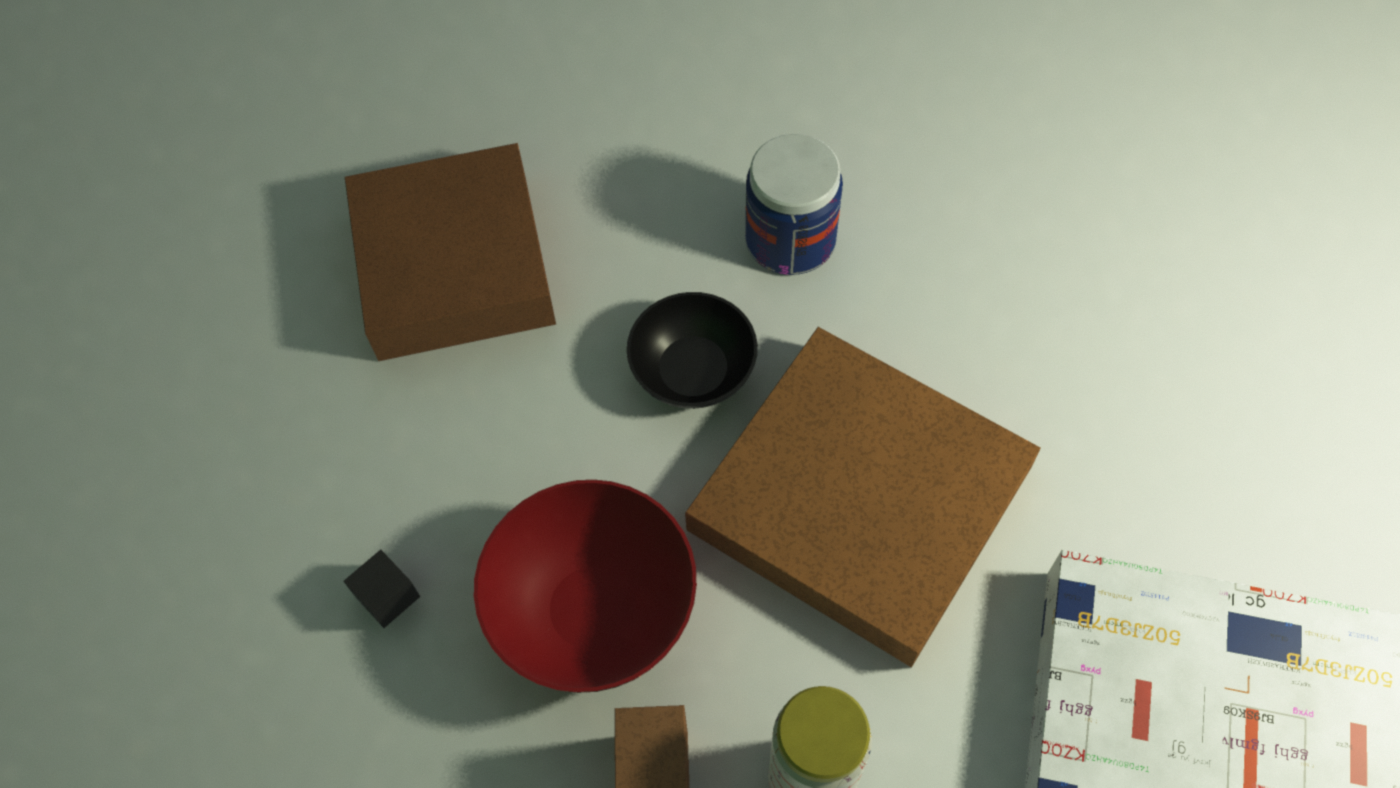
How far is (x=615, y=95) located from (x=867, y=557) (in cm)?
54.4

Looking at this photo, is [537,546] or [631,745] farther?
[537,546]

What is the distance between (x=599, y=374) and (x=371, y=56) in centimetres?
43.9

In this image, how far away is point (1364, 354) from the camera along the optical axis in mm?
1174

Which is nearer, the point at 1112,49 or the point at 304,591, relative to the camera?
the point at 304,591

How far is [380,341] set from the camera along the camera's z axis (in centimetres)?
116.5

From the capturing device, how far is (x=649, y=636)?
1.058 m

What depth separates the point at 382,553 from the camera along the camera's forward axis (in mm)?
1069

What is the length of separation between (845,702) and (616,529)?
27.3 centimetres

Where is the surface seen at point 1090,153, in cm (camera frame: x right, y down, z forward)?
(37.1, -22.8, 128.1)

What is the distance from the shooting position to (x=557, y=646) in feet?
3.488

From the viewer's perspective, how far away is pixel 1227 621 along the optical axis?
1.011m

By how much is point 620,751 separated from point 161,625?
16.01 inches

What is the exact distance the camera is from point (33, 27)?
138.4 centimetres

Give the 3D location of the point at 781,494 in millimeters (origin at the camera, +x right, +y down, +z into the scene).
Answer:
(65, 81, 1083)

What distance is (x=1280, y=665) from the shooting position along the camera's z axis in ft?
3.264

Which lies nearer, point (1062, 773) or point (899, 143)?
point (1062, 773)
